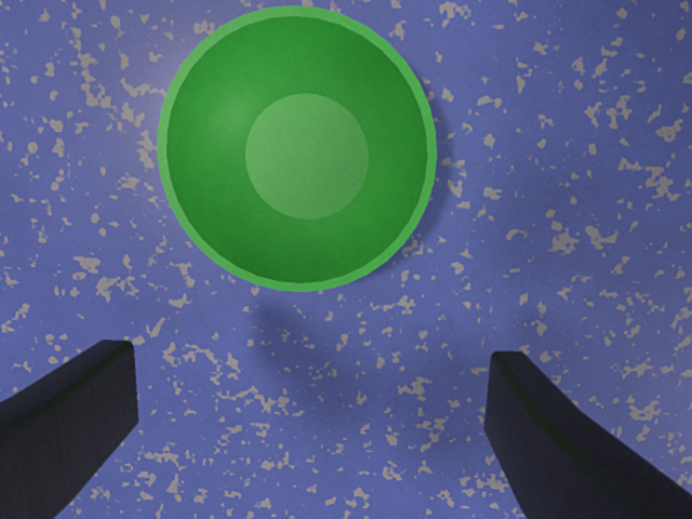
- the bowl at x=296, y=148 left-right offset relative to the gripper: Left 12 mm
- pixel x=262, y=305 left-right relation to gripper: Left
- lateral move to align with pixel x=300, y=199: Left 11 mm
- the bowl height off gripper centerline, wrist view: Up 60 mm
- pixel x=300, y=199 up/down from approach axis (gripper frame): Up 42 mm
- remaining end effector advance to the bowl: 72 mm
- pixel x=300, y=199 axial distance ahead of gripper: 72 mm
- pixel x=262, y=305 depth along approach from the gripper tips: 75 mm
